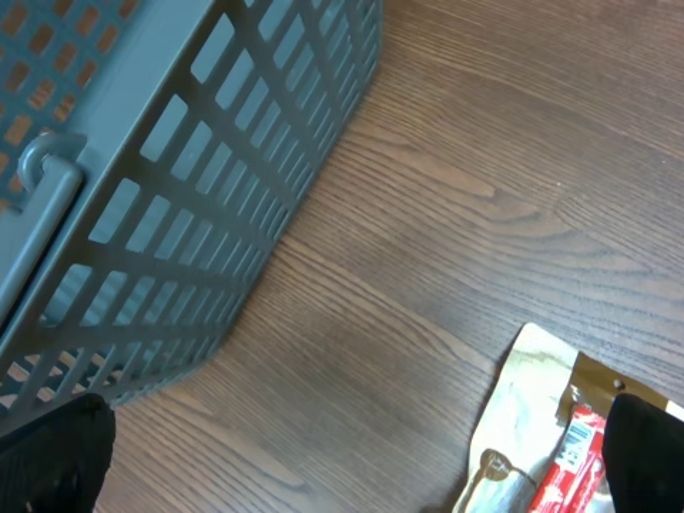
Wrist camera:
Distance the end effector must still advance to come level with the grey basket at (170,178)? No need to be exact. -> 0.12 meters.
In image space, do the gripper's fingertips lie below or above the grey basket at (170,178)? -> Below.
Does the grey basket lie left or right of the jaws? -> Left.
